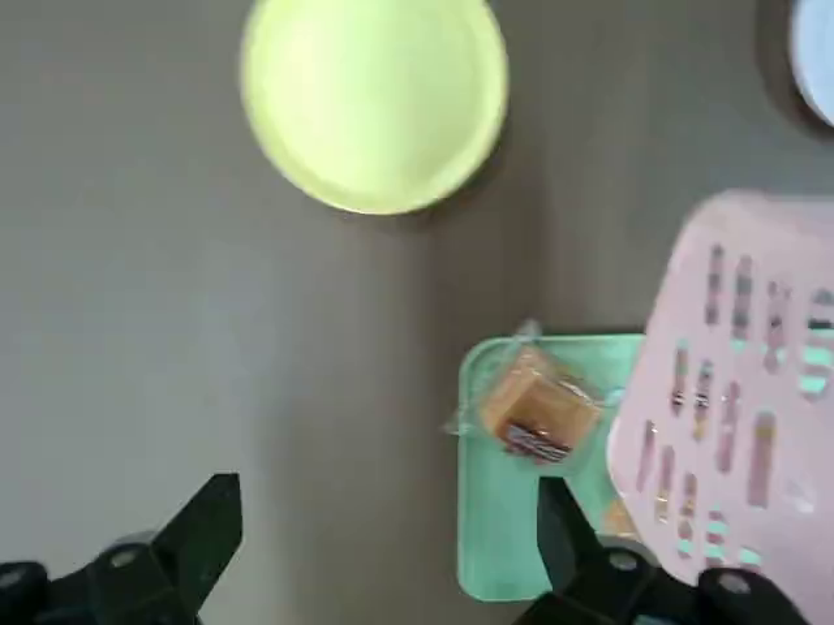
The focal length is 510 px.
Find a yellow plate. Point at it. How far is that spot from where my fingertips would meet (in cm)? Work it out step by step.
Where the fingertips would meet: pixel (392, 483), depth ~ 15.6 cm
Yellow plate: pixel (374, 97), depth ~ 37.6 cm
Ahead = object depth - fingertip depth = 37.6 - 15.6 = 22.0 cm
Right of the fingertips ~ -2.5 cm
Down from the fingertips ~ -21.7 cm
Total distance = sqrt(ahead**2 + right**2 + down**2) = sqrt(22.0**2 + (-2.5)**2 + (-21.7)**2) = 31.0 cm
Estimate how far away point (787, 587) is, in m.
0.161
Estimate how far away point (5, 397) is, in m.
0.418
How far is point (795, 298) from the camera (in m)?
0.157
